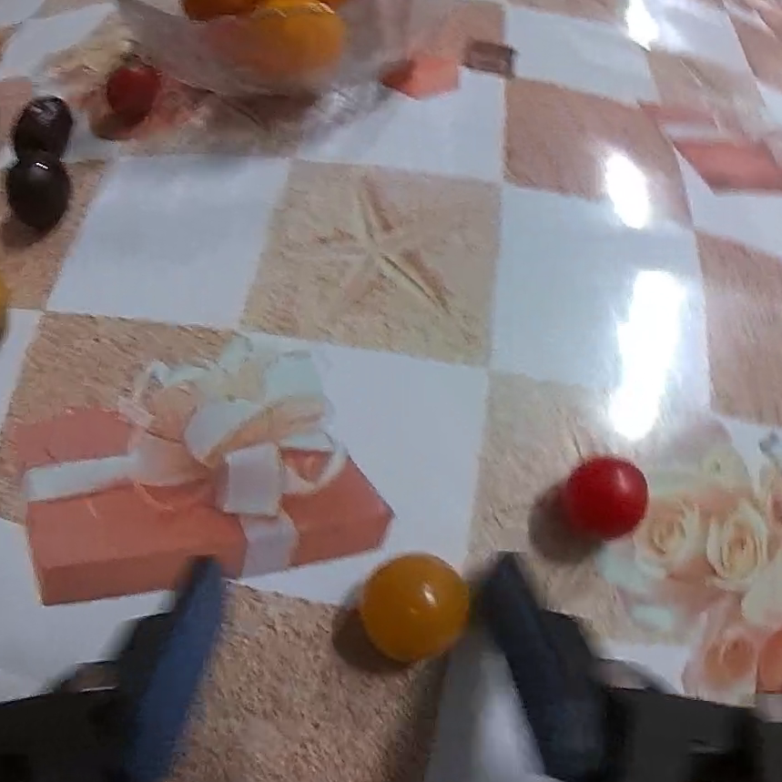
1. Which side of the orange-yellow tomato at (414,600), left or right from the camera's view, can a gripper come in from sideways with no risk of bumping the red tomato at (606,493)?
Left.
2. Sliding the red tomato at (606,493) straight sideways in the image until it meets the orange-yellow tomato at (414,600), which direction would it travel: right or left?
Left.
